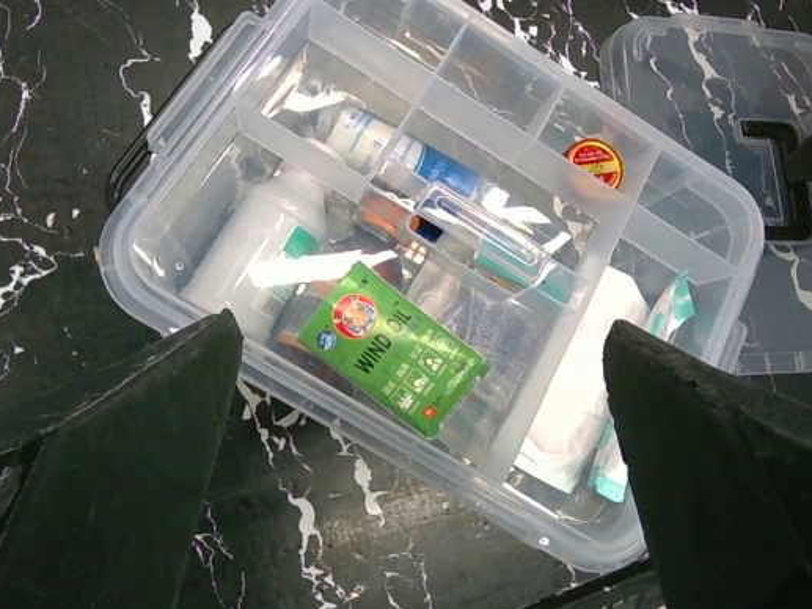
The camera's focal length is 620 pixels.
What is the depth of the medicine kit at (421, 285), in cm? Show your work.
Actual size ≈ 15.8 cm
Edge pixels: (338, 431), (551, 62)
Apparent size = √((551 - 338)² + (431 - 62)²) = 426 px
Distance from the camera = focal length × actual size / apparent size = 620 × 15.8 / 426 = 23.0 cm
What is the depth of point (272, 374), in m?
0.194
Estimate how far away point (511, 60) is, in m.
0.239
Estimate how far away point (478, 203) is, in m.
0.230
